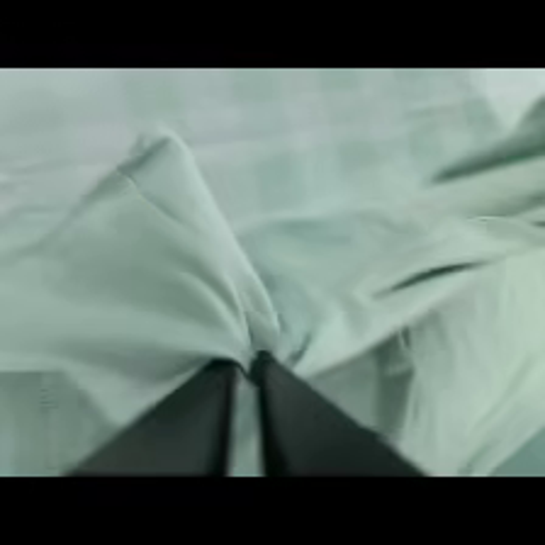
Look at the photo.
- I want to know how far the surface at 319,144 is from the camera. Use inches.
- Roughly 16.8 inches
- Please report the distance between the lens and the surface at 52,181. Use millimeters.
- Roughly 326 millimeters
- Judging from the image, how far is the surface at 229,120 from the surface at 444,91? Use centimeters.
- Roughly 21.7 centimeters
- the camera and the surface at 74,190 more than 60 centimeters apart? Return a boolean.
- False
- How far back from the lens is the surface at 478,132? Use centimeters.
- Roughly 51.9 centimeters
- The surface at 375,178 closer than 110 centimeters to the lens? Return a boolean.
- True
